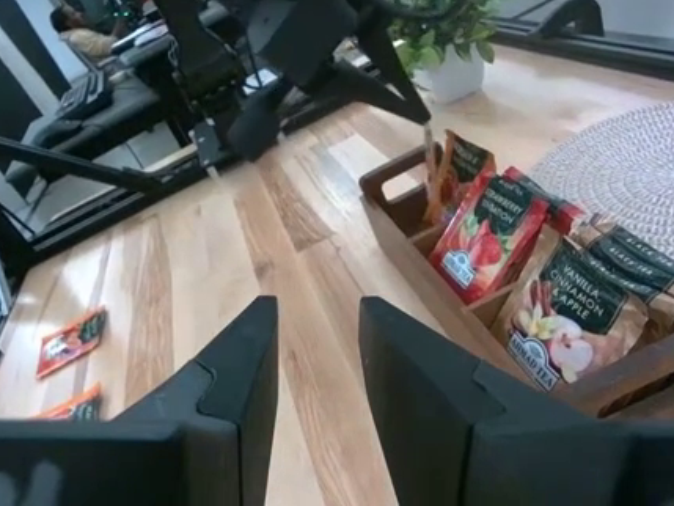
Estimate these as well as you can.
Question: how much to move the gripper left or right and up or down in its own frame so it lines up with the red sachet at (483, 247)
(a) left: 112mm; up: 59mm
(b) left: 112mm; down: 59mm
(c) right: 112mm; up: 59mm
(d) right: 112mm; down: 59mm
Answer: d

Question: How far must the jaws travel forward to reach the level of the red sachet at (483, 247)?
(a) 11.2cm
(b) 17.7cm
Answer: b

